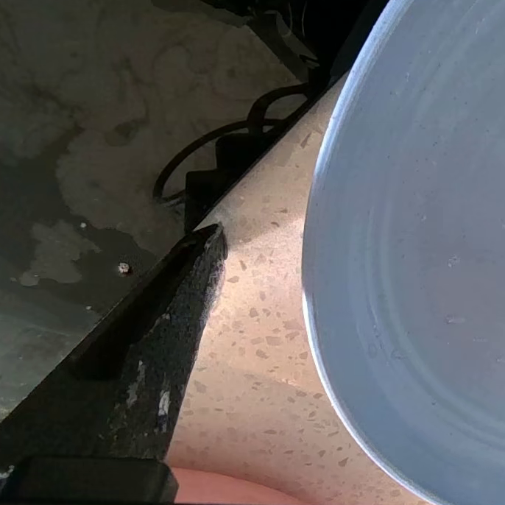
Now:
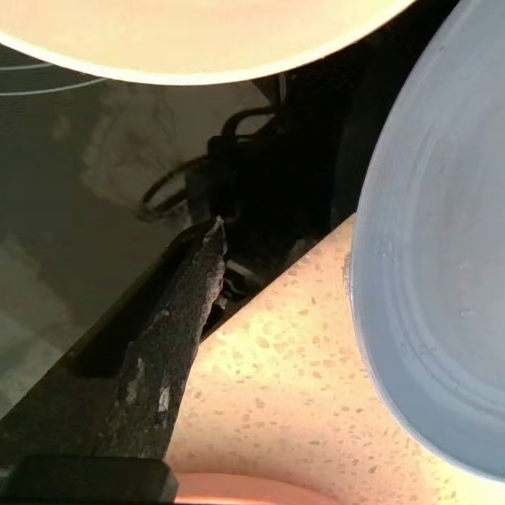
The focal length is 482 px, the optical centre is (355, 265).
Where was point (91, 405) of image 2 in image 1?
on the gripper
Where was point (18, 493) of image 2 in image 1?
on the gripper
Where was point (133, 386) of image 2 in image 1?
on the gripper
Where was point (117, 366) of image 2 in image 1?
on the gripper
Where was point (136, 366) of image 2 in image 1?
on the gripper
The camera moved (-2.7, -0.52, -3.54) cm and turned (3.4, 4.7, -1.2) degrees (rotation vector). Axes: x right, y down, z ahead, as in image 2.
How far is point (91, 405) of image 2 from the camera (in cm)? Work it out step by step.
In image 1: it moves with the camera, so can't triangulate
Depth: about 6.9 cm
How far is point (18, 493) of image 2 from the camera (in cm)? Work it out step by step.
In image 1: it moves with the camera, so can't triangulate
Depth: about 5.7 cm
